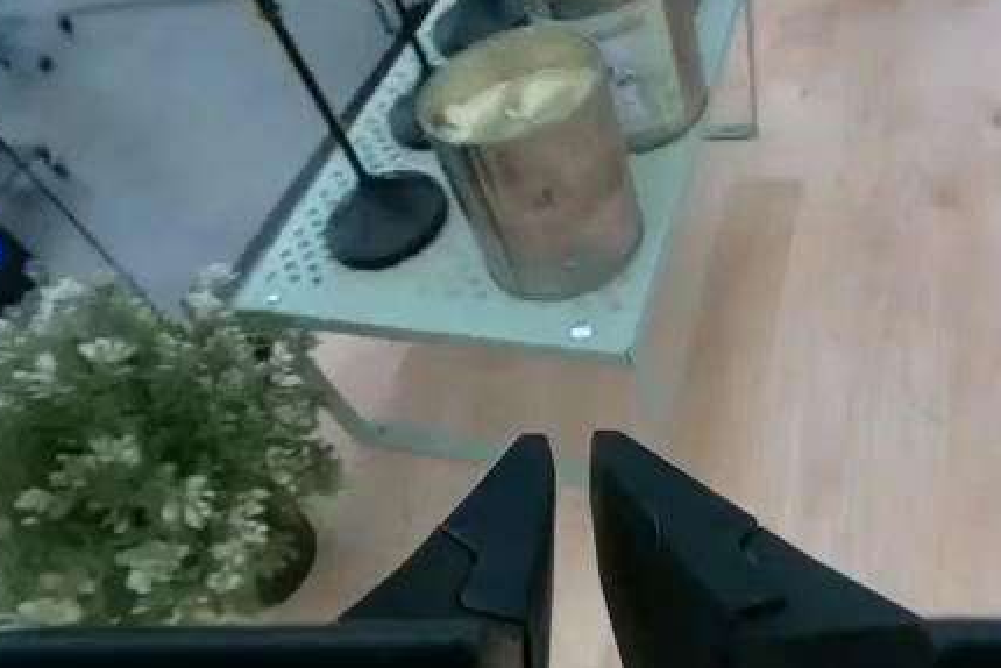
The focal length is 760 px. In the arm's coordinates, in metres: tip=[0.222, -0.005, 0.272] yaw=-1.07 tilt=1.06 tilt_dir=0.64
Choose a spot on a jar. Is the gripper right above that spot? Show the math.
Jar: at (545, 159)
Spot straight below the gripper: below the image
Gap right in the image ~ -0.010 m
Gap up in the image ~ 0.170 m
Image right, in the arm's axes = (cos(yaw), sin(yaw)) = (cos(-1.07), sin(-1.07)) = (0.480, -0.877)
Image up, in the arm's axes = (-sin(yaw), cos(yaw)) = (0.877, 0.480)
Move = gap right * image right + gap up * image up = -0.010 * (0.480, -0.877) + 0.170 * (0.877, 0.480) = (0.144, 0.090) m
Goal = tip + move = (0.222, -0.005) + (0.144, 0.090) = (0.366, 0.085) m
Length of the move = sqrt(0.144**2 + 0.090**2) = 0.170 m
Lined up (within 0.02 m)? 0.170 >= 0.02, so no
